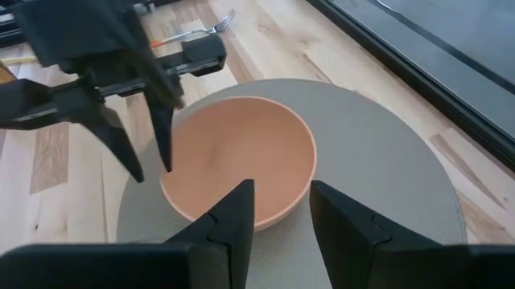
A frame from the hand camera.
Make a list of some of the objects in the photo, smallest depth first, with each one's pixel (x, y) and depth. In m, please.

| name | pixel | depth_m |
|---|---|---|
| pink bowl | [223, 144] | 0.302 |
| round gray placemat | [366, 152] | 0.316 |

